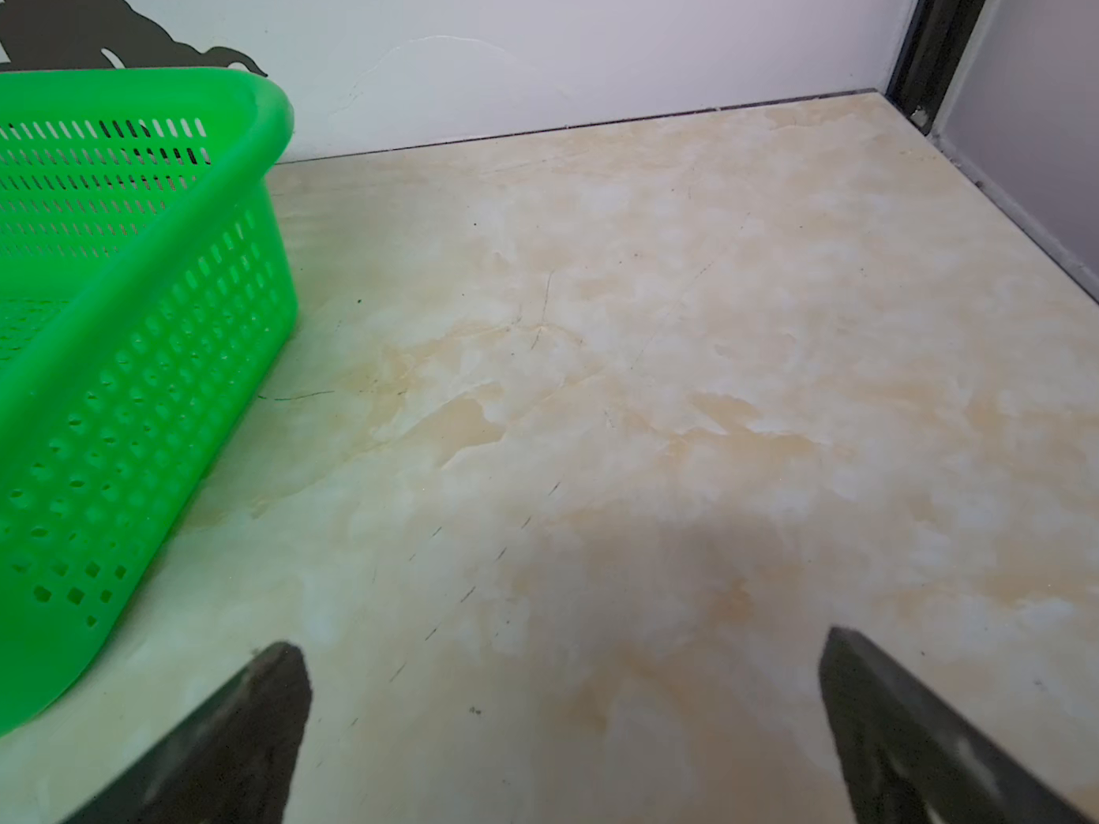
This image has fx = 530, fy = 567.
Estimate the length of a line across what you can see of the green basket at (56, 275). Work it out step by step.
Real size ~ 24.6 cm
Opposite edges: (59, 73), (59, 694)
Size in pixels = 694 - 73 = 621 px
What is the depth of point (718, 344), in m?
0.24
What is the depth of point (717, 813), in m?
0.14
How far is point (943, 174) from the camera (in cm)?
31.2
